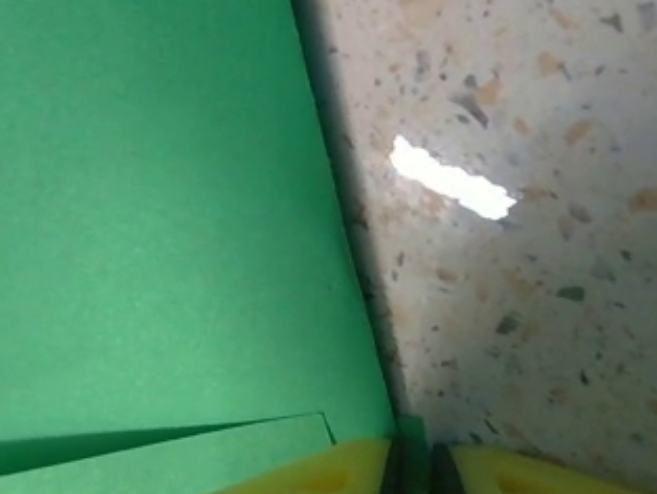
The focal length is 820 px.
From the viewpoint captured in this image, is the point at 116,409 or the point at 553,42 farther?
the point at 116,409

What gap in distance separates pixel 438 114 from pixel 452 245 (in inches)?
0.53

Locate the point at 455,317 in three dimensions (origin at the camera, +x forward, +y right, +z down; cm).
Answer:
(8.5, 1.3, 0.7)

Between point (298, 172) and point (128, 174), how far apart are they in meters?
0.021

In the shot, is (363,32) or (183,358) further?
(183,358)

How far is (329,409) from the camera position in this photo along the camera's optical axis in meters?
0.097

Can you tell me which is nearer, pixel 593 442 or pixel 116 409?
pixel 593 442

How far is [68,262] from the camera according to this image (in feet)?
0.339

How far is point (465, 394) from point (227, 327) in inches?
1.13

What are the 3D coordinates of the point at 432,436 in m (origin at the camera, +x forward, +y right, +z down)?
(0.094, 0.012, 0.021)

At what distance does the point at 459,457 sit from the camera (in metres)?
0.086

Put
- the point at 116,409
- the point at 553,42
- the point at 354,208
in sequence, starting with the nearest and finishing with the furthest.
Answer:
the point at 553,42 → the point at 354,208 → the point at 116,409

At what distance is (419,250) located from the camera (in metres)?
0.084

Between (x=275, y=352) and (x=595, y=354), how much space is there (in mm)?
37

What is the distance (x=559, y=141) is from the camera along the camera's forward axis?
0.070 meters

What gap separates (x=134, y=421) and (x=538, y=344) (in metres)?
0.056

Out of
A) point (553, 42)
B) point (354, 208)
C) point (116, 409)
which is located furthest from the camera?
point (116, 409)

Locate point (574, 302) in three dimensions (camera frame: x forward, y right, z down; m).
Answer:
(0.075, 0.023, 0.005)

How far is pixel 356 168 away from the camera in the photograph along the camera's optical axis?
0.085 metres

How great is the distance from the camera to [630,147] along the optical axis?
0.066 meters

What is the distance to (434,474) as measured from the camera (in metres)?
0.091

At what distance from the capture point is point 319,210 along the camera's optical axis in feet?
0.287

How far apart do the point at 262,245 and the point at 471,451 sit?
3.1 centimetres
